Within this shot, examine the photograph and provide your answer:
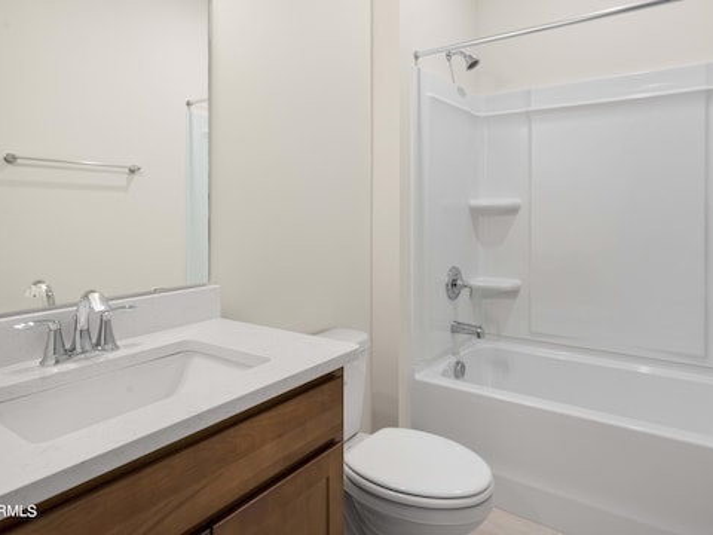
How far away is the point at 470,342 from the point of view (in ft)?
8.11

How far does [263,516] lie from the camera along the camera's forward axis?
0.83 metres

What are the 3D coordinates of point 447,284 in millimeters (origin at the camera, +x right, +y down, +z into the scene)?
(484, 89, 2327)

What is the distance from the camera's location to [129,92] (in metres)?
1.20

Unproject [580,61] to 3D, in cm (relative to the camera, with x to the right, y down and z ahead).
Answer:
(120, -110, 231)

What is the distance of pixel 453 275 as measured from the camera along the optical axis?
237 centimetres

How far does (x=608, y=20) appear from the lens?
2225 mm

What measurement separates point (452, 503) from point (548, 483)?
0.73 metres

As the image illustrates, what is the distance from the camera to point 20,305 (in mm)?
1041

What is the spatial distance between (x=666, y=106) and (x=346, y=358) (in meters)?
2.05

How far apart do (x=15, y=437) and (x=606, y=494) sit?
1.76 m

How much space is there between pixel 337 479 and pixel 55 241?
2.71 feet

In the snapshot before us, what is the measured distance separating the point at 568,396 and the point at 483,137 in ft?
4.99

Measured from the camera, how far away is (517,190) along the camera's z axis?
8.25ft

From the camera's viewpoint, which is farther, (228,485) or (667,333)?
(667,333)

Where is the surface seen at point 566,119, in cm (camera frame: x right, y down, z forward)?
(113, -79, 232)

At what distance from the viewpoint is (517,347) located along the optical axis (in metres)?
2.46

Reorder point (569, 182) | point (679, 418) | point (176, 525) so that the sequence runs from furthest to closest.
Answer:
point (569, 182) → point (679, 418) → point (176, 525)

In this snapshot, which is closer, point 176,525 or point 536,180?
point 176,525

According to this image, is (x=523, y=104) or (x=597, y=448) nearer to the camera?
(x=597, y=448)

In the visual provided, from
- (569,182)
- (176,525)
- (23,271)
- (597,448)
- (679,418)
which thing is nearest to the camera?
(176,525)

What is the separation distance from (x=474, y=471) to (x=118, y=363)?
1.00m

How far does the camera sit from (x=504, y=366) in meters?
2.42
